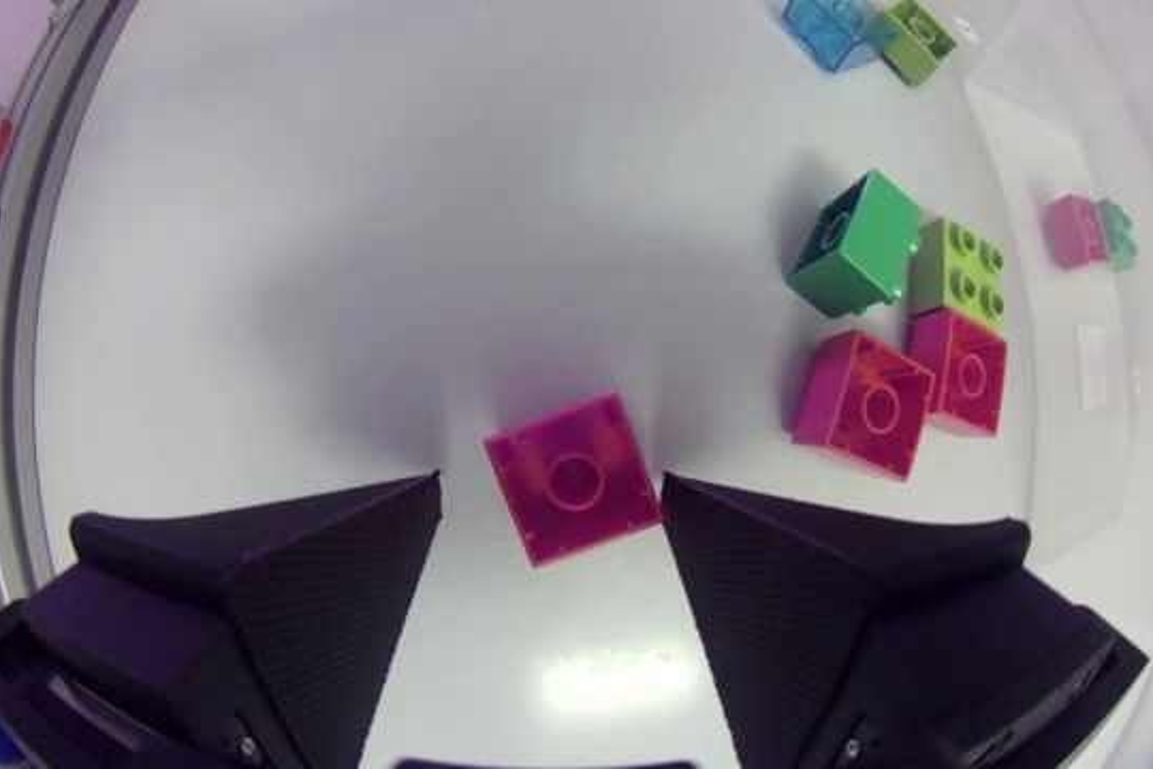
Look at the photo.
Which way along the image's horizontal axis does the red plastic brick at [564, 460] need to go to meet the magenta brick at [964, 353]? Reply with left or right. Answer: Right.
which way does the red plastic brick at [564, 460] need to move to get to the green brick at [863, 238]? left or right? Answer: Right.
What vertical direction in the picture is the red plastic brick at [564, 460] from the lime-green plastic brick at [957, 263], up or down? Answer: Down.
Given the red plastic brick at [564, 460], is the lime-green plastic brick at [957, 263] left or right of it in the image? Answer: Right.
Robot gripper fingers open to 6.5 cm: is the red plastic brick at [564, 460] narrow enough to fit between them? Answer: Yes.
